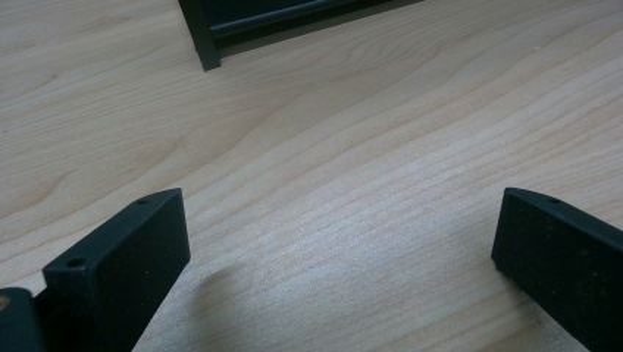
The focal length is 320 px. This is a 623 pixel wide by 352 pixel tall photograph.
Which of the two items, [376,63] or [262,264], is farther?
[376,63]

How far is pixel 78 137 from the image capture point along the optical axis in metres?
0.119

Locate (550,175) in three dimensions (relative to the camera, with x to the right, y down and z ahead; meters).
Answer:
(0.071, 0.000, 0.094)

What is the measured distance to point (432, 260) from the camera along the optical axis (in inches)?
3.19

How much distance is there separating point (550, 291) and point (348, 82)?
0.310 ft

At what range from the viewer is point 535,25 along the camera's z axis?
0.473 ft

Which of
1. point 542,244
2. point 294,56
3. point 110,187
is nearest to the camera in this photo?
point 542,244

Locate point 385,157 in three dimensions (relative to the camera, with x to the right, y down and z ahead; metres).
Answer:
(0.024, -0.006, 0.102)

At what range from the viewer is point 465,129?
107mm

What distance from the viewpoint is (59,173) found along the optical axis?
108 mm

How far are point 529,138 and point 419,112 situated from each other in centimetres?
3.6

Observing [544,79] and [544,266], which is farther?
[544,79]

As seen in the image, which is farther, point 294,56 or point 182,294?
point 294,56

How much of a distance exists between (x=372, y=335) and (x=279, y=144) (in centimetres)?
6.5

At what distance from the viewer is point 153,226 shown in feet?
0.199

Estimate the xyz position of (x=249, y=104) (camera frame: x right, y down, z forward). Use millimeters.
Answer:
(-24, -28, 124)

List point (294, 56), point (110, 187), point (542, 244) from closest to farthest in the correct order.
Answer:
1. point (542, 244)
2. point (110, 187)
3. point (294, 56)

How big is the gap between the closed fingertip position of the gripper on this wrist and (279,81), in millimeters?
55

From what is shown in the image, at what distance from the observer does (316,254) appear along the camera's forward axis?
0.084 m

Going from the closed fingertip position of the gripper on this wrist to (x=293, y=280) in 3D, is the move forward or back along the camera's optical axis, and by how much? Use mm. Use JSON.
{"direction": "back", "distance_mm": 33}

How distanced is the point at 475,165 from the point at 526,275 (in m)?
0.041

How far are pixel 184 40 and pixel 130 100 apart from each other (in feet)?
0.157

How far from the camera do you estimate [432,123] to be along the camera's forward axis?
11.0 centimetres

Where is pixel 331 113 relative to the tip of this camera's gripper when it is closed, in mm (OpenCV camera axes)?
(-2, -30, 3)

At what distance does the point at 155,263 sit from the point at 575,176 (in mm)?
114

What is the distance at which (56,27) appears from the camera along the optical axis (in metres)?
0.180

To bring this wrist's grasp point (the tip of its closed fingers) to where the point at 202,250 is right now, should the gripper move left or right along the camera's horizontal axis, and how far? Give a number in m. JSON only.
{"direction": "left", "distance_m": 0.039}
